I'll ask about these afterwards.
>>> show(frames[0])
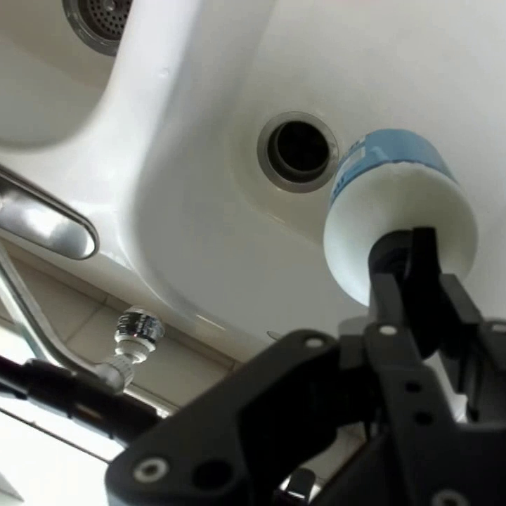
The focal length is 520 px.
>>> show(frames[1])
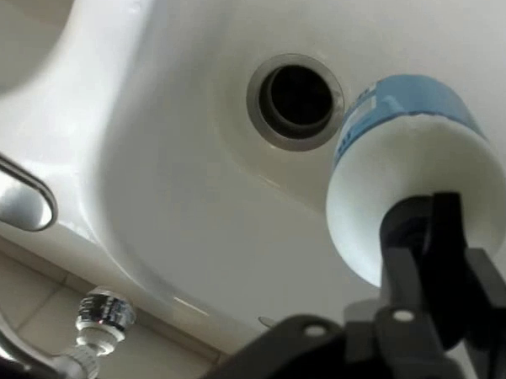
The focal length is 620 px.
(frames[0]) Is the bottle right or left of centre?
Right

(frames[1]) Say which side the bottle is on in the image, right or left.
Right

